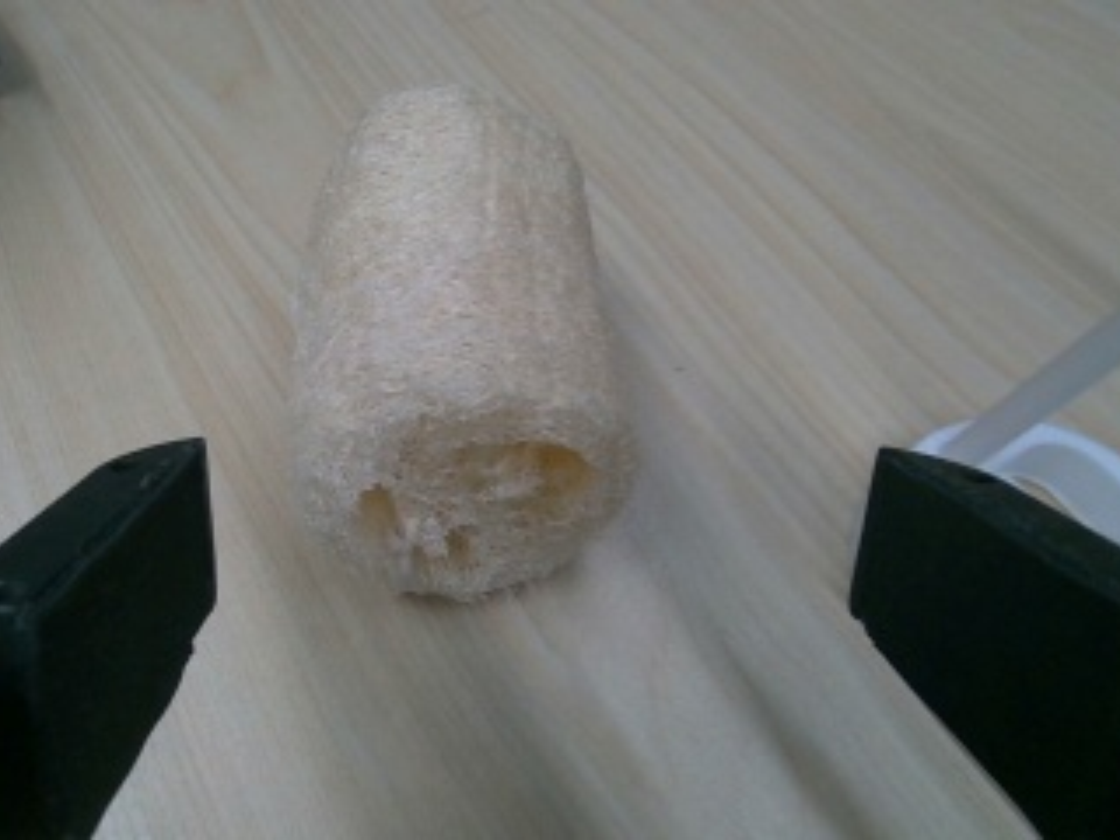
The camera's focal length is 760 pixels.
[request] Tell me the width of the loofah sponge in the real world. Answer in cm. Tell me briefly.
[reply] Approximately 5.5 cm.
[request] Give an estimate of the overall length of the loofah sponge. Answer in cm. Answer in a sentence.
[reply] I'd say 10.2 cm.
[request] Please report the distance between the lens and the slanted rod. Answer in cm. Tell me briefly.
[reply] Roughly 12.4 cm from the viewpoint.
